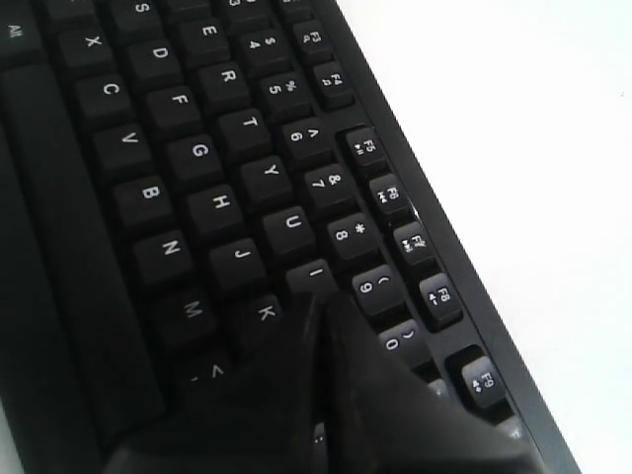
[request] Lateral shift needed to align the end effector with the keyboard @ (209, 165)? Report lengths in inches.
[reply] Close to 1.4 inches to the left.
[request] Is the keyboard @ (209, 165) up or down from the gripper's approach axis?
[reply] The gripper should go up.
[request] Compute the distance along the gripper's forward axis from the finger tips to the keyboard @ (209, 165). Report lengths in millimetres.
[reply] The keyboard @ (209, 165): 52 millimetres.
